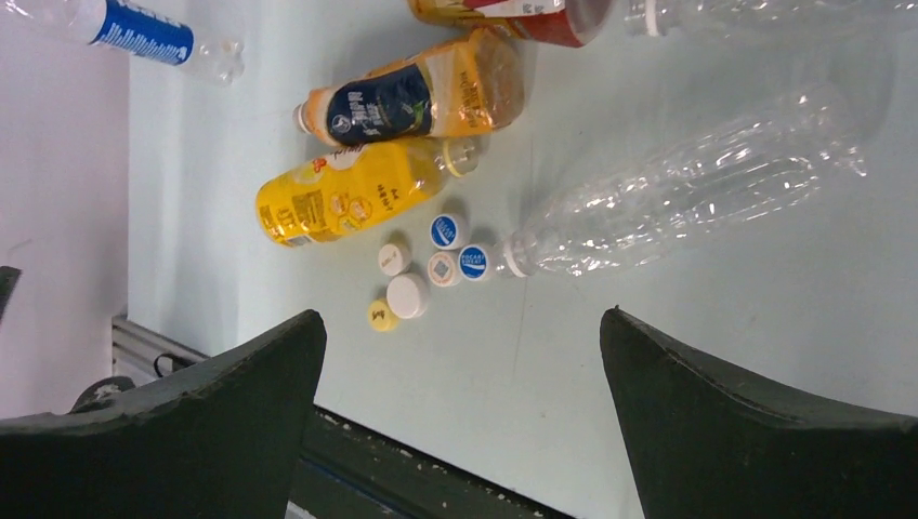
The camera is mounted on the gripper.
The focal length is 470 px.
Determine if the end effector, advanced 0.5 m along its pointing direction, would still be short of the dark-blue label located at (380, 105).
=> Nope
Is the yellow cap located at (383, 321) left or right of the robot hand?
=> left
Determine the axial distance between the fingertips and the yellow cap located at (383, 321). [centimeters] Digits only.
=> 14.7
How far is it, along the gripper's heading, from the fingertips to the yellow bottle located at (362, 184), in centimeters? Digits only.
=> 21.3
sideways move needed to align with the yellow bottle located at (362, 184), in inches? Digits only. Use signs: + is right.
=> -3.3
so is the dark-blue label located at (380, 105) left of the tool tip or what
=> Yep
